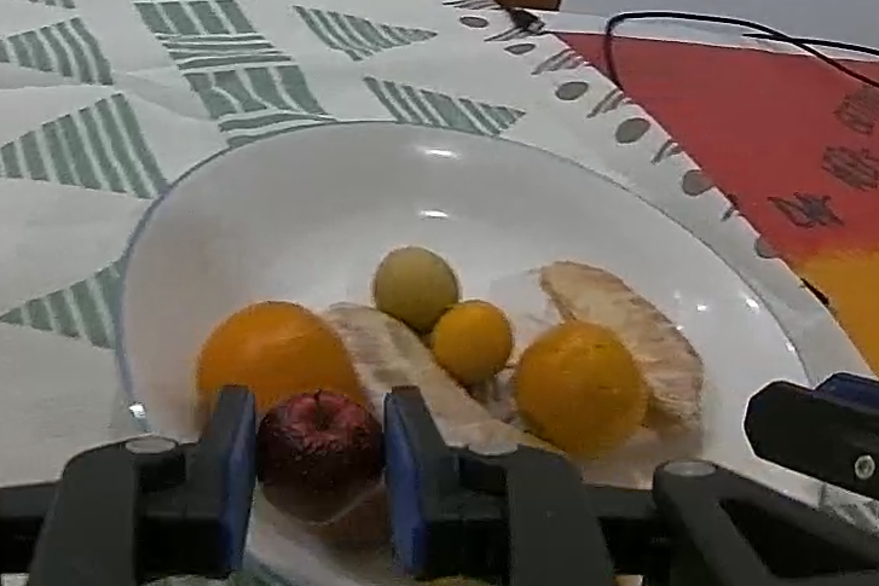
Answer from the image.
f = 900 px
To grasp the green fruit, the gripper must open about 0.025 m.
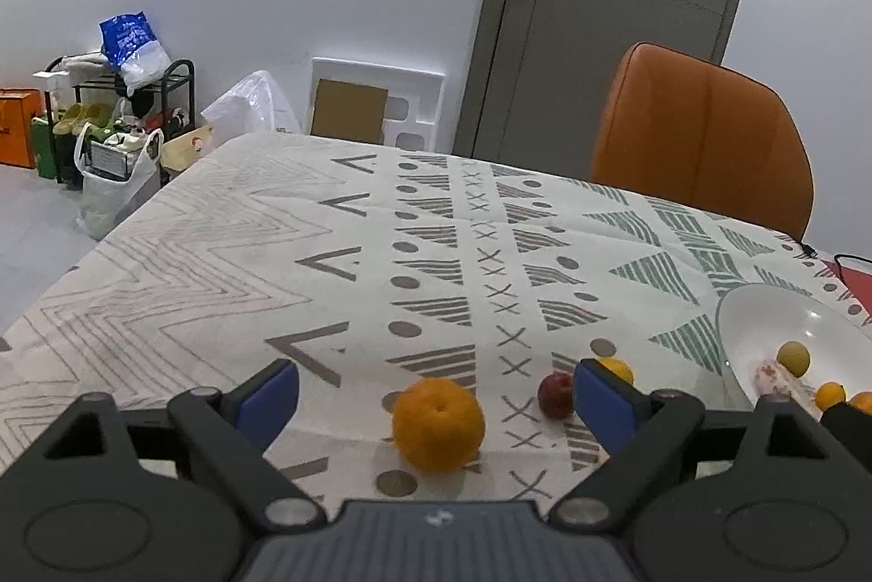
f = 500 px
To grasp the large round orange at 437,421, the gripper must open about 0.040 m.
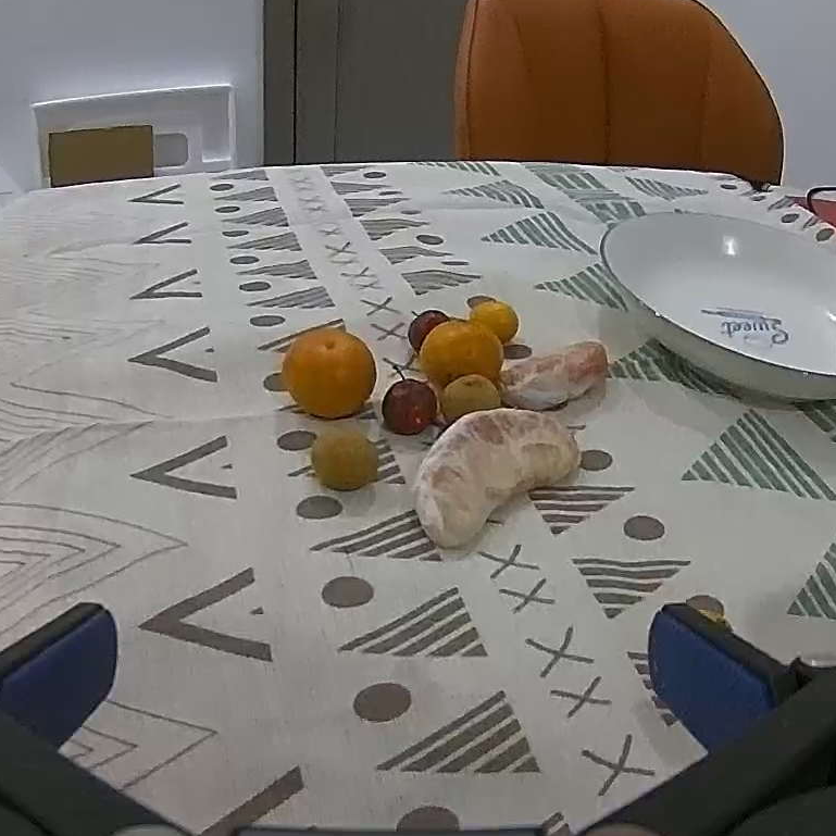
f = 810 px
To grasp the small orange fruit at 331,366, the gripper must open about 0.042 m.
